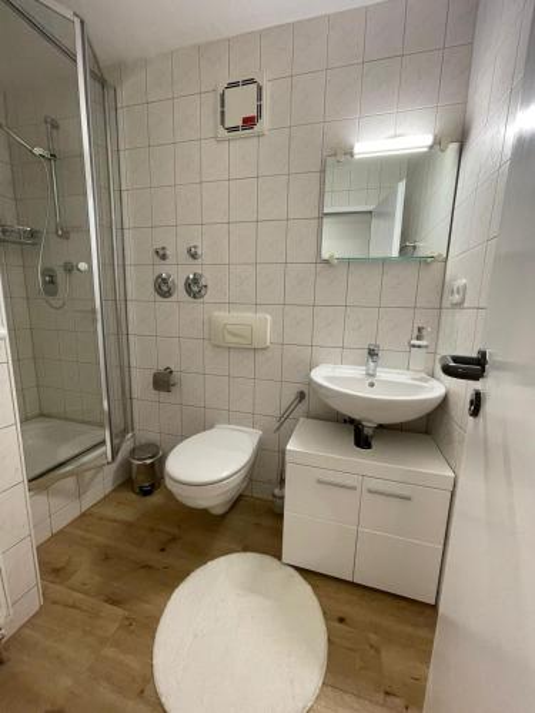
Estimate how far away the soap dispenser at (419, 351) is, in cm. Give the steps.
Opposite edges: (419, 325), (418, 371)
Real size parallel to the image plane ≈ 21.4 cm
Size in pixels = √((419 − 418)² + (371 − 325)²) = 46 px
Focal length ≈ 300 px
Depth = focal length × real size ÷ size in pixels = 300 × 21.4 ÷ 46 = 139.6 cm
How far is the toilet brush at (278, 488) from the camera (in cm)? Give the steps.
Opposite edges: (281, 457), (279, 513)
Real size parallel to the image plane ≈ 30.3 cm
Size in pixels = √((281 − 279)² + (513 − 457)²) = 56 px
Depth = focal length × real size ÷ size in pixels = 300 × 30.3 ÷ 56 = 162.3 cm
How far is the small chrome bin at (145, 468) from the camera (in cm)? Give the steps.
Opposite edges: (145, 442), (145, 496)
Real size parallel to the image plane ≈ 31.9 cm
Size in pixels = 496 − 442 = 54 px
Depth = focal length × real size ÷ size in pixels = 300 × 31.9 ÷ 54 = 177.2 cm
